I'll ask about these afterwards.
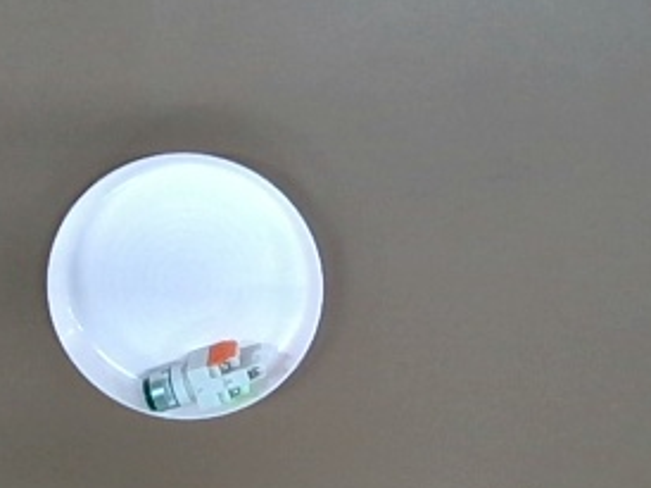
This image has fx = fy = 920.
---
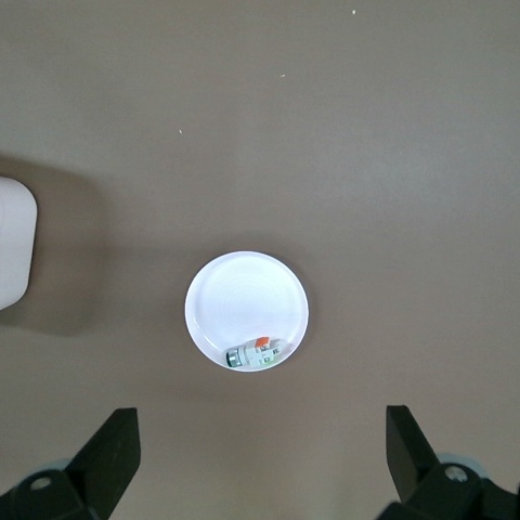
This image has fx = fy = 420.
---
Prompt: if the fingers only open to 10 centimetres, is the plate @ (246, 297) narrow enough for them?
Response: No

